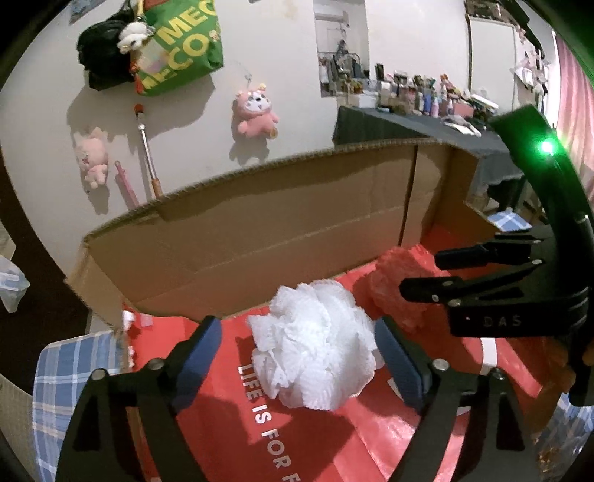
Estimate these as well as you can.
Input: Checking: how far is the white sponge near (316,345) from my camera right now?
Output: The white sponge near (316,345) lies at roughly 12.5 cm from the camera.
Input: Calculate the distance from the white sponge near (316,345) to the spot at pixel (319,287).
Output: In the real scene, the white sponge near (316,345) and the spot at pixel (319,287) are separated by 5.1 cm, point to point.
Input: Guess how far the spot at pixel (375,426) is from the lens.
Output: Measured from the camera, the spot at pixel (375,426) is 13.2 cm away.
Input: What's the distance to the spot at pixel (391,336) from the camera position?
Output: The spot at pixel (391,336) is at a depth of 8.9 cm.
Input: What is the distance between the camera and the spot at pixel (280,242)?
Output: The spot at pixel (280,242) lies at roughly 18.0 cm from the camera.
Input: Need the closer of the spot at pixel (410,431) and the spot at pixel (375,256) to the camera.
Output: The spot at pixel (410,431) and the spot at pixel (375,256) differ in depth, and the closer of them is the spot at pixel (410,431).
Input: Depth-wise, which is further back, the spot at pixel (319,287) or the spot at pixel (416,220)?
Output: Between the spot at pixel (319,287) and the spot at pixel (416,220), the one lying at greater depth is the spot at pixel (416,220).
